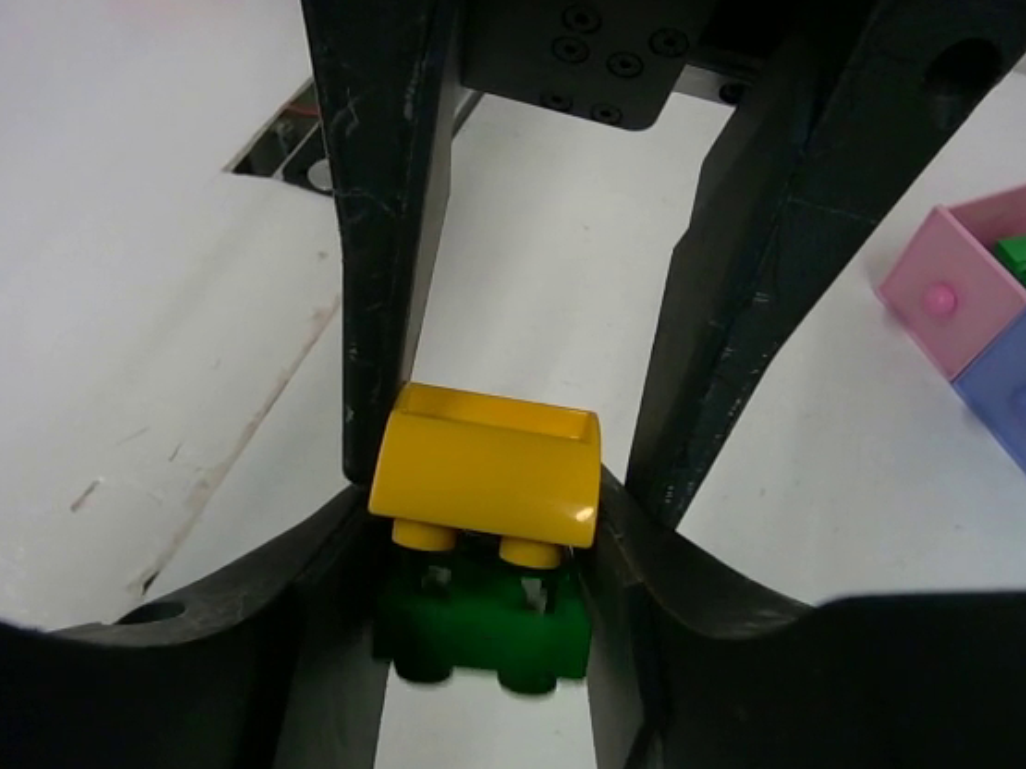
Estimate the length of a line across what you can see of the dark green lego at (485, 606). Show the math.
Physical span: about 1.7 cm
Edge pixels: (479, 668), (491, 553)
Span in pixels = sqrt((491 - 479)^2 + (668 - 553)^2) = 116 px
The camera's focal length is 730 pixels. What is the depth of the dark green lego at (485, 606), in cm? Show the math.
Distance = focal length * physical span / span in pixels = 730 * 1.7 / 116 = 10.7 cm
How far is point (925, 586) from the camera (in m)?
0.361
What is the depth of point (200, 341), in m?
0.420
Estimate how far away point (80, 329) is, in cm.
42.1
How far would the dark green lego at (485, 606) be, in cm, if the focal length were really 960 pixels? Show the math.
Distance = focal length * physical span / span in pixels = 960 * 1.7 / 116 = 14.1 cm
